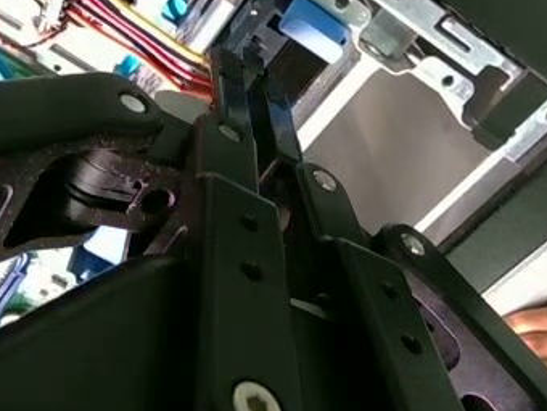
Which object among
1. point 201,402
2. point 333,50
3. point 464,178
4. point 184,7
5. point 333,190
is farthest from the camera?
point 184,7

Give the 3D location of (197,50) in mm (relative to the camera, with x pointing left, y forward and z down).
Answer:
(21, 174, -43)

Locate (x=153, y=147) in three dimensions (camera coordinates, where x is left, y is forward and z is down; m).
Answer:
(0.022, 0.115, -0.011)

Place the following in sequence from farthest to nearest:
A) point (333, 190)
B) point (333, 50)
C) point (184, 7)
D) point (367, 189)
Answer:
point (367, 189) → point (184, 7) → point (333, 50) → point (333, 190)

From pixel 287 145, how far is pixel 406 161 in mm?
120

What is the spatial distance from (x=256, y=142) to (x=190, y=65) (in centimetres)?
3.4

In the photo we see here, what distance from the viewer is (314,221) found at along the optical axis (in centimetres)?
11.6

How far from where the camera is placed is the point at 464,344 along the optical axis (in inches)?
4.42

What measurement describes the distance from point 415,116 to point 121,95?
16.8cm

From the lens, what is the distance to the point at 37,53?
310 millimetres

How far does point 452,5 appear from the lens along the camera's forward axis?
145 mm

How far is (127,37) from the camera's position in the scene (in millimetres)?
159

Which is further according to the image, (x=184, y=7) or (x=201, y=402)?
(x=184, y=7)

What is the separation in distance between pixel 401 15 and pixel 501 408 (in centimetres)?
8.7

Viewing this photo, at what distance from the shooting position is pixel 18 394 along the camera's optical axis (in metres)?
0.062

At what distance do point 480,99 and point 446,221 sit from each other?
0.035 metres

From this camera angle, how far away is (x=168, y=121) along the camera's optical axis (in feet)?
0.397

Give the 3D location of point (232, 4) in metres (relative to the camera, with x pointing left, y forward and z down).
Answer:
(0.011, 0.168, -0.055)

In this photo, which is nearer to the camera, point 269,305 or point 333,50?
point 269,305

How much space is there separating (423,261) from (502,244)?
0.070 metres

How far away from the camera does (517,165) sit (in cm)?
17.5

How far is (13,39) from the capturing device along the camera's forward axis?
0.305m

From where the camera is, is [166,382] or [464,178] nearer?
[166,382]
